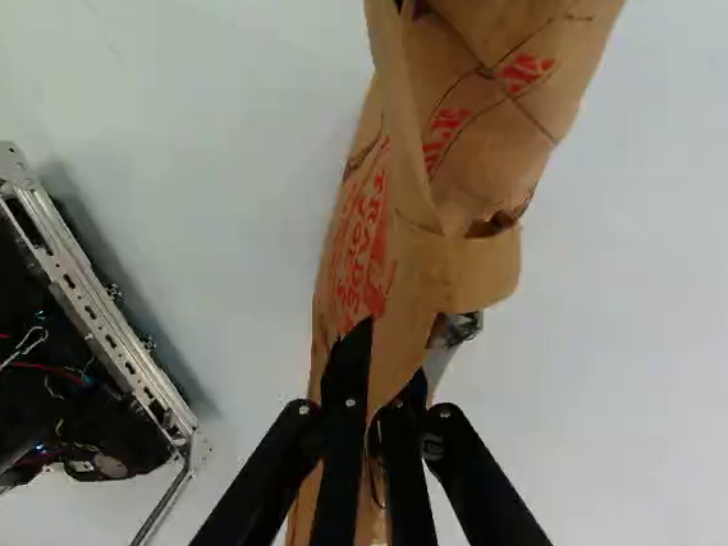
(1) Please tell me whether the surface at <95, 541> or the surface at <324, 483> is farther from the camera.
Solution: surface at <95, 541>
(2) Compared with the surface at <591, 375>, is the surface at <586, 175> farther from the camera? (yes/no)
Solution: No.
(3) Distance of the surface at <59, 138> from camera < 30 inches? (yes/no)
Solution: Yes.
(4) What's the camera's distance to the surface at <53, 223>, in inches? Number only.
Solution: 16.9
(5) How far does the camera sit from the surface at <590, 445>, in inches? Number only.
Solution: 21.0
